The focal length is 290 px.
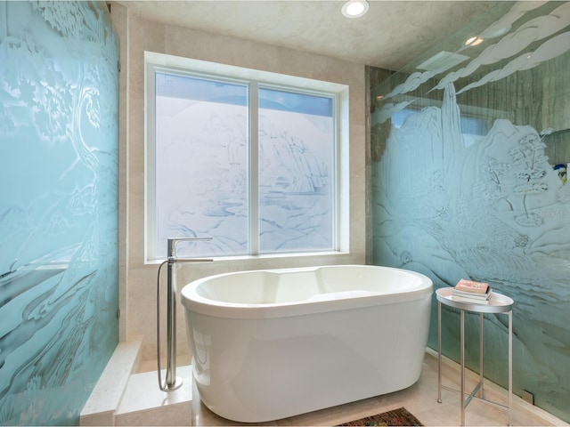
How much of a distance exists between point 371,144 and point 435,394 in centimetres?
214

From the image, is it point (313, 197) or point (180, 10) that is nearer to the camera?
point (180, 10)

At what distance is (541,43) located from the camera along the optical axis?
155 centimetres

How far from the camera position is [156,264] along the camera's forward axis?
2.20 metres

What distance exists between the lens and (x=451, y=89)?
6.88ft

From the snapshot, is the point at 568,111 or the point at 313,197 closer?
the point at 568,111

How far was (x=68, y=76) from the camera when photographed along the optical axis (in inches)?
47.7

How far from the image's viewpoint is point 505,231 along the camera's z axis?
1745mm

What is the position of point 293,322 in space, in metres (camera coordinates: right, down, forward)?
(0.04, 0.54, 1.44)

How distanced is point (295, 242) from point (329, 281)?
0.56 meters

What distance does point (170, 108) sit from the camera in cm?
242

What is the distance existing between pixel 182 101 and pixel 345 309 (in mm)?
2090

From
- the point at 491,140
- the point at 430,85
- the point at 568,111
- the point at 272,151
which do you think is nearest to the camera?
the point at 568,111

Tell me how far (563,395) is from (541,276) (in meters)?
0.59

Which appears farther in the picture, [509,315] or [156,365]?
[156,365]

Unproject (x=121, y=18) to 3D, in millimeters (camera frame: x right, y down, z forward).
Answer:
(-1170, -1399, 2078)

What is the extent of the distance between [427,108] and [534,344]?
1724mm

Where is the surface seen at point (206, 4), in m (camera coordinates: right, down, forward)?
(-0.55, -1.46, 2.04)

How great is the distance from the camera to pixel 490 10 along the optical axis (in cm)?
183

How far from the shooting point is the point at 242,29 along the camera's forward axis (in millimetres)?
2312

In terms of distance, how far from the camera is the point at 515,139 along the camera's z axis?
66.5 inches

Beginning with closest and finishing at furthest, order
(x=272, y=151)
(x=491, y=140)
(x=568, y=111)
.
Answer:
1. (x=568, y=111)
2. (x=491, y=140)
3. (x=272, y=151)

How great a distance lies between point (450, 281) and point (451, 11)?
1952mm
